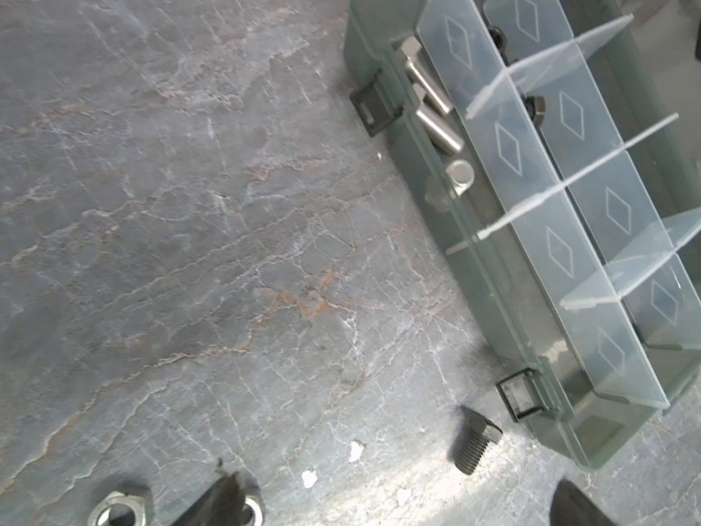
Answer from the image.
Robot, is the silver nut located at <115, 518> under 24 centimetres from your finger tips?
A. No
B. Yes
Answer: B.
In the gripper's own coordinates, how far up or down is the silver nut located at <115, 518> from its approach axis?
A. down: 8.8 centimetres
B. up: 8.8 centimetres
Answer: A.
